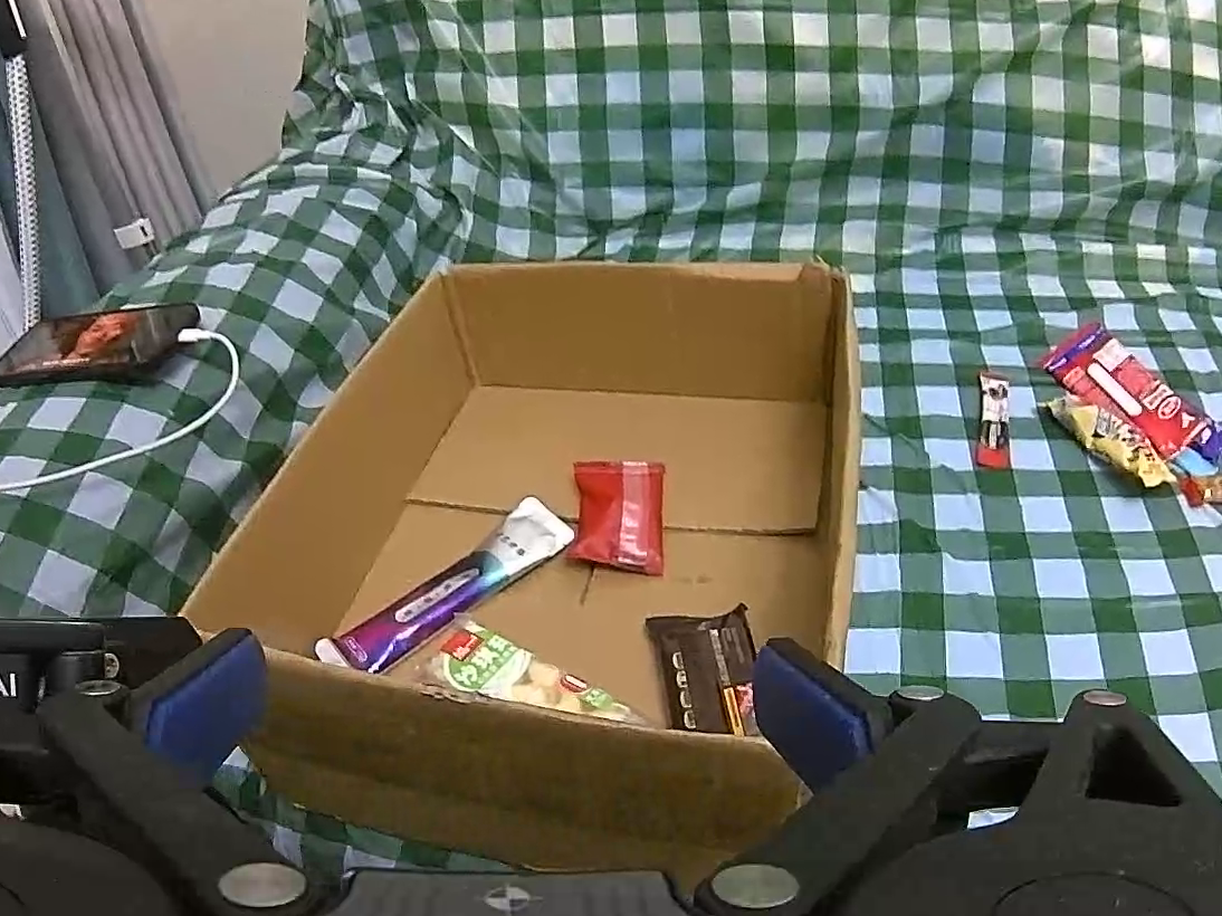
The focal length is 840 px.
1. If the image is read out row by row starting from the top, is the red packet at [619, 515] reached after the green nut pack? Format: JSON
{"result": "no"}
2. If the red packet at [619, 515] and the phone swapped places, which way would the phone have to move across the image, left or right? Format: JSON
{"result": "right"}
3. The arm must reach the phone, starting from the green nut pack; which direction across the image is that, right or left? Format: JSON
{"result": "left"}
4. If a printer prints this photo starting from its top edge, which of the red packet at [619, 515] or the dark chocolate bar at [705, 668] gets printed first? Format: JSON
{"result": "the red packet"}
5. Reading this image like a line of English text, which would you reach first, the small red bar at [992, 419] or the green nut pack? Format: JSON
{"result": "the green nut pack"}
